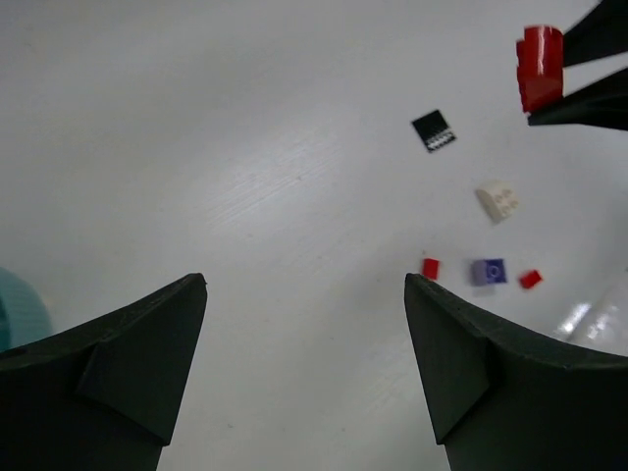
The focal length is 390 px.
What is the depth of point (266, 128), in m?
0.442
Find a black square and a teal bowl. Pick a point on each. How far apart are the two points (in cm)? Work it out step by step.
Black square: pixel (433, 128), depth ≈ 50.5 cm
Teal bowl: pixel (25, 319), depth ≈ 29.1 cm
Difference across the image ≈ 43.2 cm
Depth difference = 50.5 − 29.1 = 21.4 cm
Distance = √(difference across the image² + depth difference²) = √(43.2² + 21.4²) = 48.2 cm
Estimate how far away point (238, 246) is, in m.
0.408
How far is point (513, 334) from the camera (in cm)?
8.4
